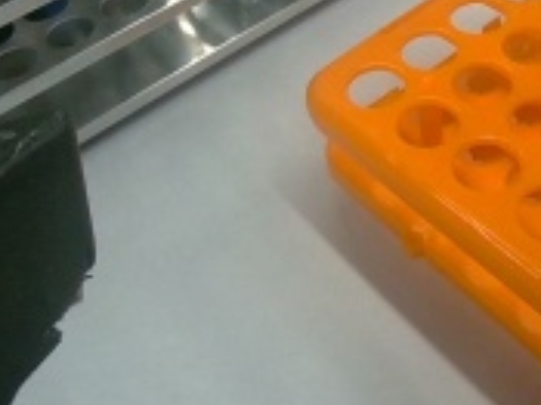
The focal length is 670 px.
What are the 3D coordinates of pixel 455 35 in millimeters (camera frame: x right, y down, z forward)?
(59, -53, 205)

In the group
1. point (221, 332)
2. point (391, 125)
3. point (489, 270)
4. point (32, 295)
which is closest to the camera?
point (32, 295)

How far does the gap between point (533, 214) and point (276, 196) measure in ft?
0.342

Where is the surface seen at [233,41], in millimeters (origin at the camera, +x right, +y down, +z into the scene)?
(-15, -69, 286)

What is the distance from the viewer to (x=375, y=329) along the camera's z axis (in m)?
0.205

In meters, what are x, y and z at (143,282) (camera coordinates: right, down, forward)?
(-0.041, 0.026, 0.236)

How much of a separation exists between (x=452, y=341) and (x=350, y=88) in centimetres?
8.1

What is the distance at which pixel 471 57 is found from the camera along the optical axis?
0.197 meters

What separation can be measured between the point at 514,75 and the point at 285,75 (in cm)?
11.6

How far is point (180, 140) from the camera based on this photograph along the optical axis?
0.893ft

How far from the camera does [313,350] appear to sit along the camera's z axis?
0.206m

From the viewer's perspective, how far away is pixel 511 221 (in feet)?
0.525

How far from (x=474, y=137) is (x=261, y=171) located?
0.095 meters

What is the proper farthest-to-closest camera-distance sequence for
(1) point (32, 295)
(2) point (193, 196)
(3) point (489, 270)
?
(2) point (193, 196)
(3) point (489, 270)
(1) point (32, 295)

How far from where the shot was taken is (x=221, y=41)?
28.5 centimetres

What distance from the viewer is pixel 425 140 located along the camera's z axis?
7.46 inches

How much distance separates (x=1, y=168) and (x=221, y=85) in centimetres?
22.0

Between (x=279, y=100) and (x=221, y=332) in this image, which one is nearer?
(x=221, y=332)

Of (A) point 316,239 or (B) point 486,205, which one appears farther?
(A) point 316,239

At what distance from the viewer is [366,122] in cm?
19.1

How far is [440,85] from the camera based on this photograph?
0.634 feet

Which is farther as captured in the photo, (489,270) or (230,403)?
(230,403)
